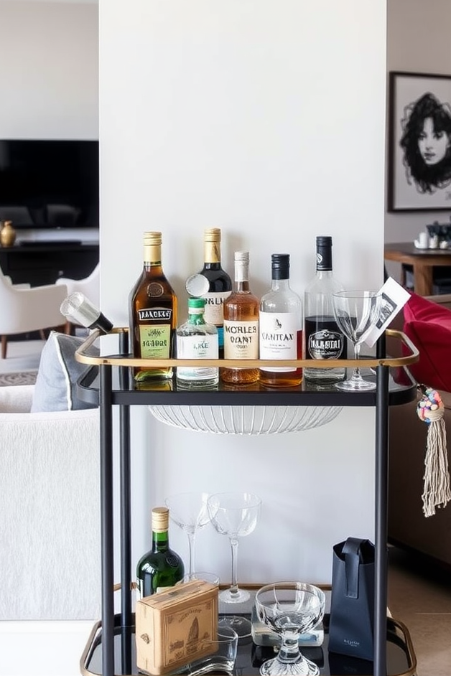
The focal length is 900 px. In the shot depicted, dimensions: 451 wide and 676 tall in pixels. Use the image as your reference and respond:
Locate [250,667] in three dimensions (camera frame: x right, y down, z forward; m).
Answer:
(0.05, 0.66, 1.84)

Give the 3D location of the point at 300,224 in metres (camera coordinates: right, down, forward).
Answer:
(0.16, -0.25, 1.95)

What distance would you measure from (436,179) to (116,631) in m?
5.39

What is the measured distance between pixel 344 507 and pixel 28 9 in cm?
638

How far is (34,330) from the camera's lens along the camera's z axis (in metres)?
5.88

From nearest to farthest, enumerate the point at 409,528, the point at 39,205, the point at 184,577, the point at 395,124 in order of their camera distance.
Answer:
the point at 184,577, the point at 409,528, the point at 395,124, the point at 39,205

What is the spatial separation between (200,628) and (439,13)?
228 inches

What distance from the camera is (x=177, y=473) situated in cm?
207

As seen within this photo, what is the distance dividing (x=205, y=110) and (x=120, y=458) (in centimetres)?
79

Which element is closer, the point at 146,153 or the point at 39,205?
the point at 146,153

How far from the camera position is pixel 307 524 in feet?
6.88

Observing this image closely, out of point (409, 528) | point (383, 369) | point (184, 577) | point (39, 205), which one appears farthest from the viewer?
point (39, 205)

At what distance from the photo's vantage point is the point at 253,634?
6.34 feet

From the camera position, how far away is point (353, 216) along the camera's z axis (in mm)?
1950

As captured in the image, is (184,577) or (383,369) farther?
(184,577)

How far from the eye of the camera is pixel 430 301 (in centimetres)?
298

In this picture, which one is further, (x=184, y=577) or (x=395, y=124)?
(x=395, y=124)

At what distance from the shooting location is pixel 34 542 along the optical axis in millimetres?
2153

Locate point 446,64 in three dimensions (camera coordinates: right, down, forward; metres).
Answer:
(1.67, -2.07, 6.64)

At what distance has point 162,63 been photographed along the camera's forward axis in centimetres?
191

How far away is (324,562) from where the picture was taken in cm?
212

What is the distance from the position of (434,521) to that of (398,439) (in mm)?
269

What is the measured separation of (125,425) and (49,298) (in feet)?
12.8
